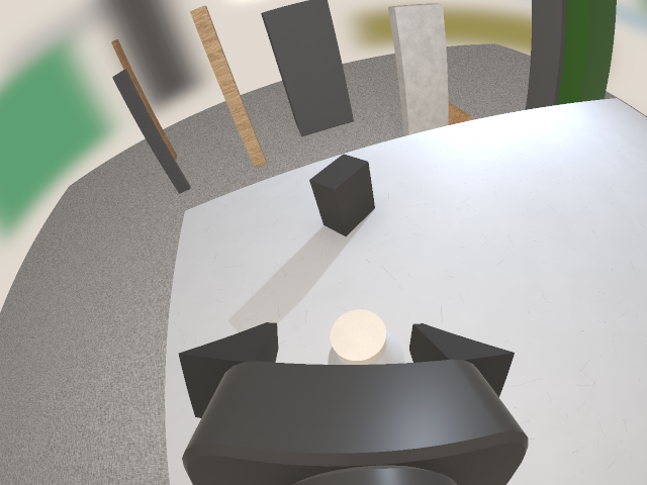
Need to know the nearer one: the point at (571, 130) or the box seen at (344, 193).
Answer:
the box seen at (344, 193)
Determine whether the point at (169, 229) is positioned at a distance of less than 1 m from the camera. Return a boolean.
Answer:
false
Would you say the point at (136, 280) or the bottle seen at (363, 341) is farther from the camera?
Answer:
the point at (136, 280)
Estimate how far from the lens the point at (179, 220) is.
Answer:
2.093 m
Depth estimate for the point at (571, 364), please.
Answer:
0.204 m
